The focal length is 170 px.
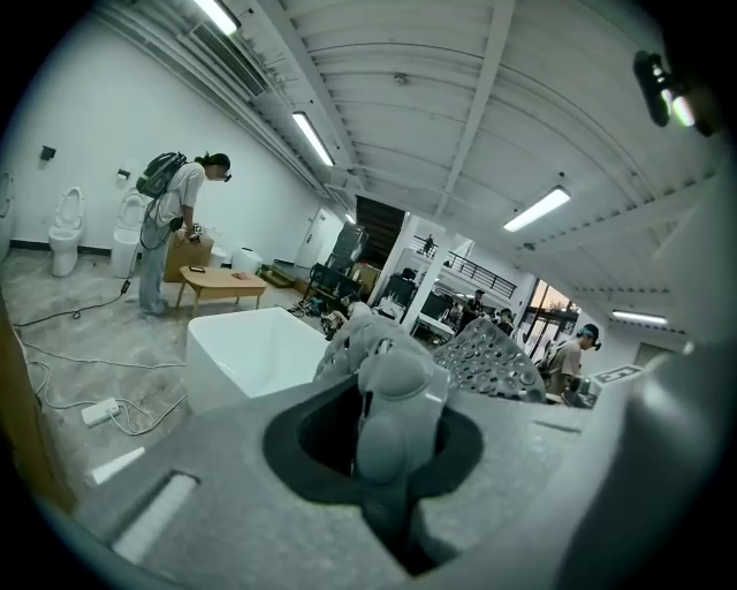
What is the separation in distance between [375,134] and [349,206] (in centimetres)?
290.1

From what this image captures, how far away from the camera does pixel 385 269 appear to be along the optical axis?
370.4cm

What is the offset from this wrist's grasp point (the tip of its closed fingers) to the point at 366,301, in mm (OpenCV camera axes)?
(-5, 196, 3718)

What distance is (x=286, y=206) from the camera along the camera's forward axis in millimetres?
3697

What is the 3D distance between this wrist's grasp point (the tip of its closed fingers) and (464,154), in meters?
2.27

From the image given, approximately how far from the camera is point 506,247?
118.45 inches

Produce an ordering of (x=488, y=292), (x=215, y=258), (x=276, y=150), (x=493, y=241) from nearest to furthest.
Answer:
(x=215, y=258), (x=276, y=150), (x=493, y=241), (x=488, y=292)

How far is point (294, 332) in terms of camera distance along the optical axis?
3.905ft

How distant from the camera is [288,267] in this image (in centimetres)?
454.5

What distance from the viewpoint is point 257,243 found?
343.7 centimetres

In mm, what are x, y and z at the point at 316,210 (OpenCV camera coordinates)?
(-1470, -2327, 4708)

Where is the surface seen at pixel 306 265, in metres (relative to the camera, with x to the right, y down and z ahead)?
(-1.957, -0.803, 5.506)

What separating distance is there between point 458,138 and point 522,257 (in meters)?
2.84

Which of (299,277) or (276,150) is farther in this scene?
(299,277)

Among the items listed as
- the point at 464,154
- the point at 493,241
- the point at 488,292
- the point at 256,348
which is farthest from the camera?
the point at 488,292

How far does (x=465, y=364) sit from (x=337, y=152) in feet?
11.74

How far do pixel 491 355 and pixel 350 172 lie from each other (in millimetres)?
3178

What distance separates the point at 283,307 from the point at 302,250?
270.3cm

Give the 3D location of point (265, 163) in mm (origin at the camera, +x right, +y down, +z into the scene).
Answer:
(-1949, -2452, 2632)

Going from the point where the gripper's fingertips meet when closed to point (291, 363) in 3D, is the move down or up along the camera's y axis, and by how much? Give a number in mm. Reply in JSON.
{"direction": "down", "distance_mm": 482}

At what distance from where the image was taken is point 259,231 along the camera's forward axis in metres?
3.34

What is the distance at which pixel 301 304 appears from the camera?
289.4 cm

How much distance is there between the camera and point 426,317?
3.25 m

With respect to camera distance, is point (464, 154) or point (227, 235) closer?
point (464, 154)

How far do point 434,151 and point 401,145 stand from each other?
0.47 metres

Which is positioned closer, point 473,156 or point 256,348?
point 256,348

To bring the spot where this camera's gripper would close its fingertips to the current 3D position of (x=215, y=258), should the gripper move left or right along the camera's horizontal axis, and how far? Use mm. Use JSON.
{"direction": "left", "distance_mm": 2302}
